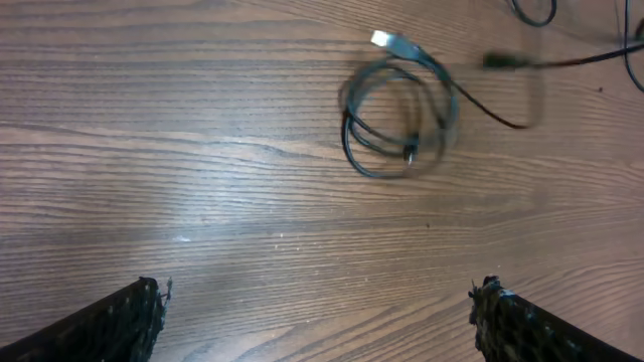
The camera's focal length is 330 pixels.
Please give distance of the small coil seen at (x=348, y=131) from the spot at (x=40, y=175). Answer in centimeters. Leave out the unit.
24.2

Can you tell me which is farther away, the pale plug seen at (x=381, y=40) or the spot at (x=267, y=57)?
pale plug seen at (x=381, y=40)

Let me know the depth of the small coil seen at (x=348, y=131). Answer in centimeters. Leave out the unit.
32.0

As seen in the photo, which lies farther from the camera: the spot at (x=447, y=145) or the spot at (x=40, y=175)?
spot at (x=447, y=145)

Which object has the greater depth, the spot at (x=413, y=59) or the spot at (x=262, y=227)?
spot at (x=413, y=59)

